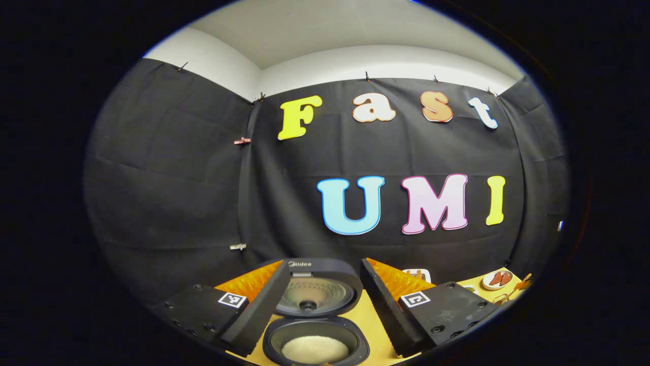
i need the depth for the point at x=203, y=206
Approx. 65.6 cm.
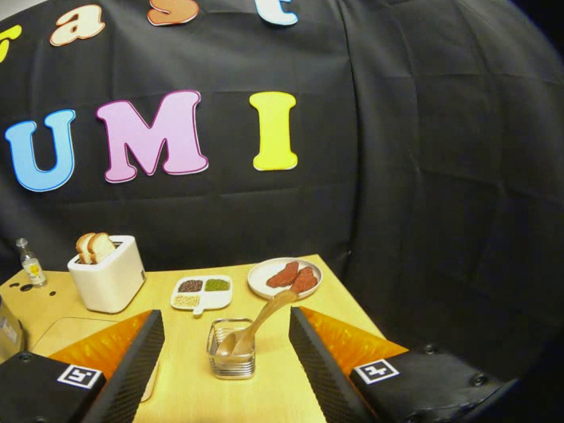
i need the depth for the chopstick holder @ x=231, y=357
Approx. 33.0 cm.
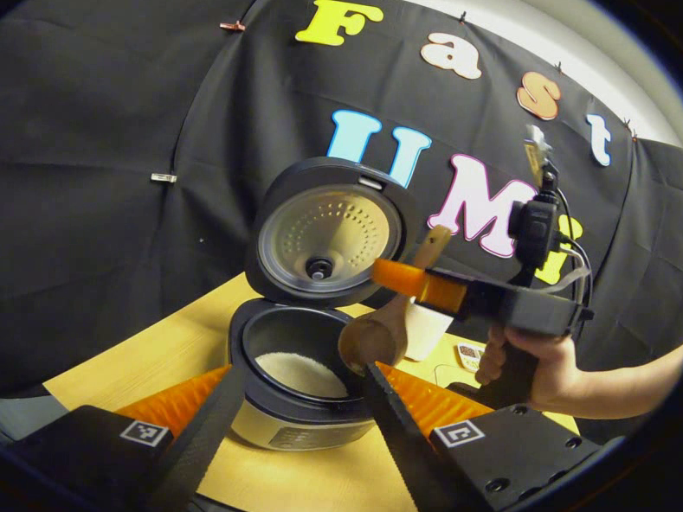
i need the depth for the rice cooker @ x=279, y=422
Approx. 22.6 cm.
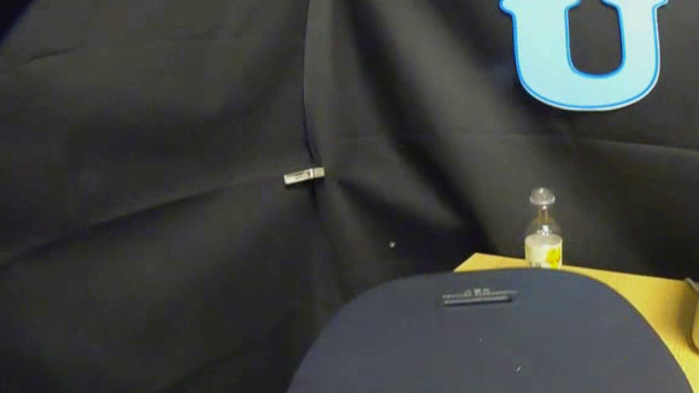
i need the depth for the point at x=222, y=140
Approx. 82.7 cm.
